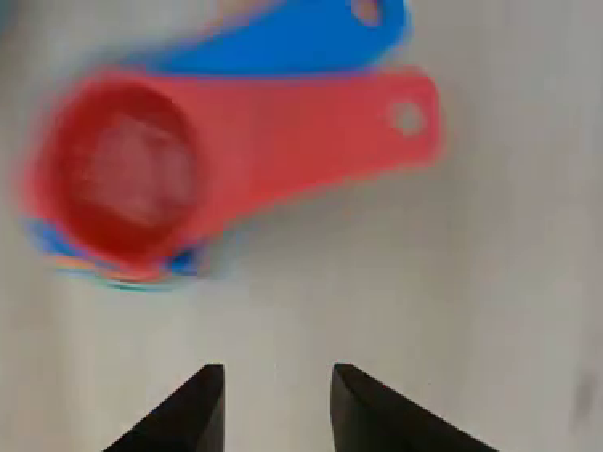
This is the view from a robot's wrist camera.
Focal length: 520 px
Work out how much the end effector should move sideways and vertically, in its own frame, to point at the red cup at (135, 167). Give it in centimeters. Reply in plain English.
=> To center the red cup at (135, 167) on the tool axis, the gripper moves 4.4 centimeters to the left and 3.4 centimeters up.
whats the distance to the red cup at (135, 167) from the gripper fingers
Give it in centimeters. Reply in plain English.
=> The red cup at (135, 167) sits 11.3 centimeters from the gripper's fingertips.
